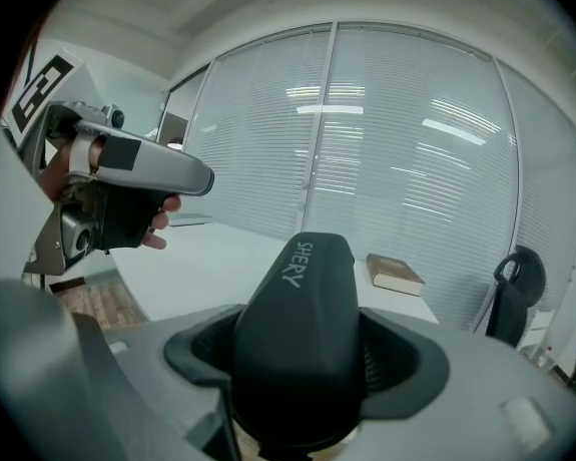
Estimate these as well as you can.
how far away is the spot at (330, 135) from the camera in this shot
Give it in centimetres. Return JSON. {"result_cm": 63.1}
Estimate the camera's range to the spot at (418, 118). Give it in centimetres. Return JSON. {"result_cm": 45.0}
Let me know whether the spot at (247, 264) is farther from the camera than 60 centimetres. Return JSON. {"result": false}
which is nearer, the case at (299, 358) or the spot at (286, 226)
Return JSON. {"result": "case at (299, 358)"}
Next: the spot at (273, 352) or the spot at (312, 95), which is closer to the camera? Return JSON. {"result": "spot at (273, 352)"}
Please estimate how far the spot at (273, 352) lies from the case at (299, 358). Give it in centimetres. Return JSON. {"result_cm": 1.2}
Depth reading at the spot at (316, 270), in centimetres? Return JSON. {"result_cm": 10.8}
